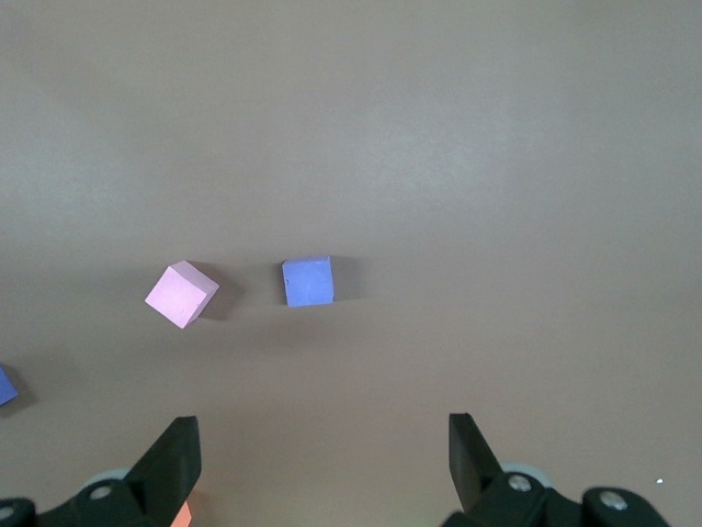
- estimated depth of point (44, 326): 0.624 m
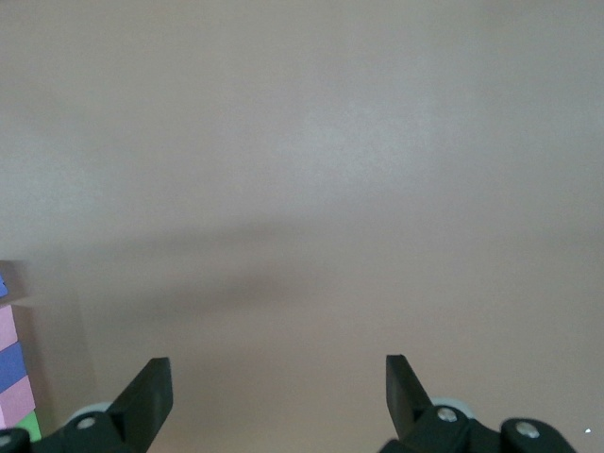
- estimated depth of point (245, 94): 0.552 m
